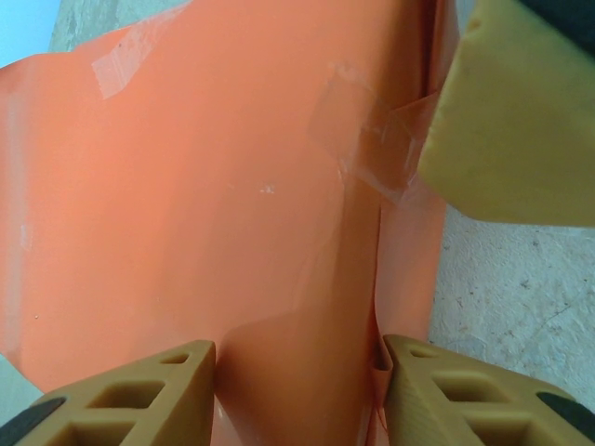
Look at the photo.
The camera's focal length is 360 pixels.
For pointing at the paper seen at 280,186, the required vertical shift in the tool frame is up.
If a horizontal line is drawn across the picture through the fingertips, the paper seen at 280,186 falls above it.
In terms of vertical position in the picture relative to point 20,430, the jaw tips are further up.
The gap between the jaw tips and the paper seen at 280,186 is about 4.3 cm.
